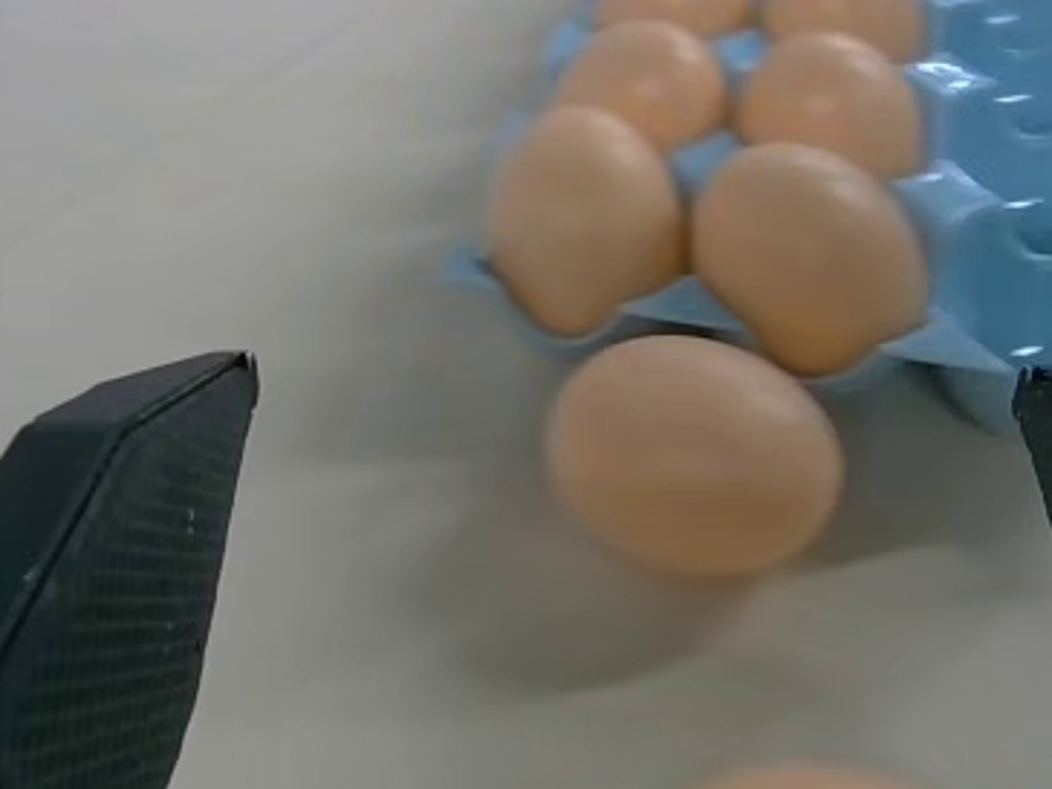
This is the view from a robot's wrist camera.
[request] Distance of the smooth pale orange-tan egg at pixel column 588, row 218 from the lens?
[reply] 22.3 cm, roughly.
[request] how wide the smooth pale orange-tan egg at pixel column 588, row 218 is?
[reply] The smooth pale orange-tan egg at pixel column 588, row 218: about 4.1 cm.
